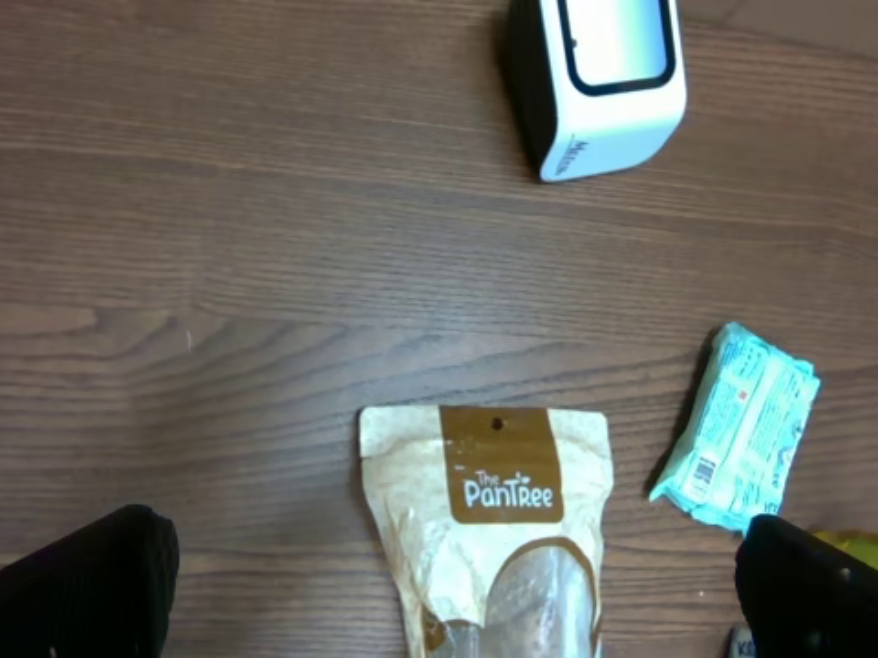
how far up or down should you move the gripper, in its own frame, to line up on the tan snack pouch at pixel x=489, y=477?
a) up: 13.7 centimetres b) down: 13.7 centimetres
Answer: b) down: 13.7 centimetres
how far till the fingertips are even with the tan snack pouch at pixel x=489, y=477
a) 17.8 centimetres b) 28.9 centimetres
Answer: a) 17.8 centimetres
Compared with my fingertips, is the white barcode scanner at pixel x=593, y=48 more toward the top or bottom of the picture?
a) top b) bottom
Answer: a) top
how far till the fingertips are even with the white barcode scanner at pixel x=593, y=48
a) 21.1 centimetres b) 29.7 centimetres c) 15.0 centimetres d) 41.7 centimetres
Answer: b) 29.7 centimetres
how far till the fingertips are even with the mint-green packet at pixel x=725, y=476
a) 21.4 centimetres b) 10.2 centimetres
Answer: a) 21.4 centimetres
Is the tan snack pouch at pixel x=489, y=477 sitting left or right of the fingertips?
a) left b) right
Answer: b) right
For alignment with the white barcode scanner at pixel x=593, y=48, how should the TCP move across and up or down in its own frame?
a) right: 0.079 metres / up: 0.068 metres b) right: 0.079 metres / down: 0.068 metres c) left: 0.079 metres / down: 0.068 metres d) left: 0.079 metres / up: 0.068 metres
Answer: a) right: 0.079 metres / up: 0.068 metres
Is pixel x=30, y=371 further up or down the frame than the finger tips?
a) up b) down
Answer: a) up
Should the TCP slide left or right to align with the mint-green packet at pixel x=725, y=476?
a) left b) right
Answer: b) right
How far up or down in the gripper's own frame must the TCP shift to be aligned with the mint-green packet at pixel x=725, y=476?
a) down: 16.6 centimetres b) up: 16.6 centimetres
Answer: a) down: 16.6 centimetres
